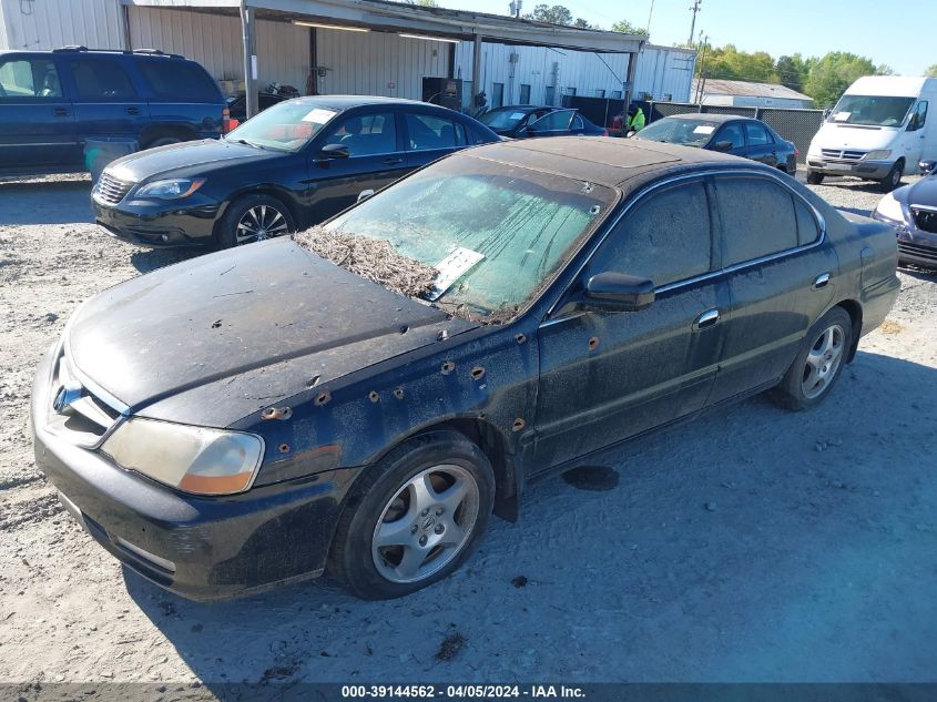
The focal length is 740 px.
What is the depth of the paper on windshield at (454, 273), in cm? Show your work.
Edge pixels: (426, 297), (478, 252)
Actual span ≈ 31.5 cm
Span in pixels = √((478 − 426)² + (297 − 252)²) = 69 px
Depth = focal length × actual span ÷ span in pixels = 740 × 31.5 ÷ 69 = 337.8 cm
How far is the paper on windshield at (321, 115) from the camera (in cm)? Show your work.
Edge pixels: (301, 121), (336, 113)
Actual span ≈ 36.5 cm
Span in pixels = √((336 − 301)² + (121 − 113)²) = 36 px
Depth = focal length × actual span ÷ span in pixels = 740 × 36.5 ÷ 36 = 750.3 cm
